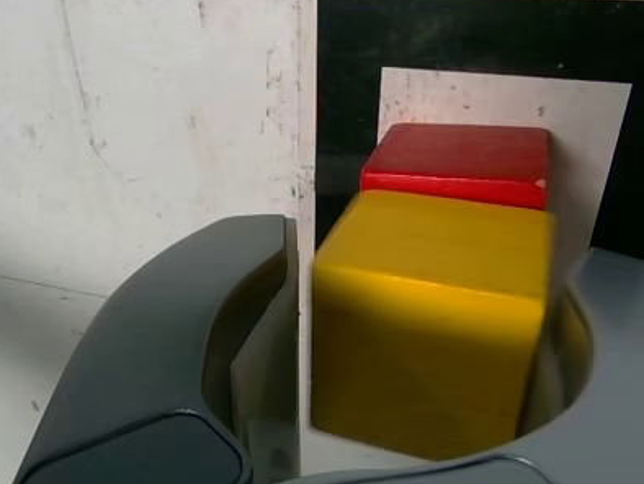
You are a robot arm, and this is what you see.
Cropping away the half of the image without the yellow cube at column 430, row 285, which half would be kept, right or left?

right

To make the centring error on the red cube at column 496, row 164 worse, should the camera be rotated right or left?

left

